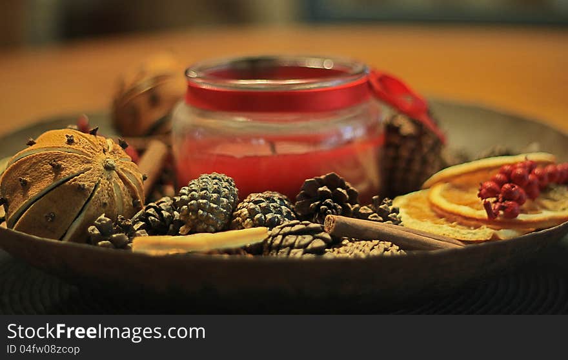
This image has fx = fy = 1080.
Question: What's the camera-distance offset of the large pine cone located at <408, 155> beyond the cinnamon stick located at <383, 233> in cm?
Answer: 11.1 cm

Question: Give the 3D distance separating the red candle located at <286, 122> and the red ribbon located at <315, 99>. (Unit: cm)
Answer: 1.7 cm

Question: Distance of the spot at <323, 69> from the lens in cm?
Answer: 55.6 cm

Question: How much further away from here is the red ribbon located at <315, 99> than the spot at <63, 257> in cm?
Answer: 8.4 cm

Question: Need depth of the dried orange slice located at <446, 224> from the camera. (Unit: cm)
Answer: 47.8 cm

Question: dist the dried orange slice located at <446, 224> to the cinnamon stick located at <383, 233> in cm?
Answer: 4.3 cm

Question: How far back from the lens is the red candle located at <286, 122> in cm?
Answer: 49.6 cm

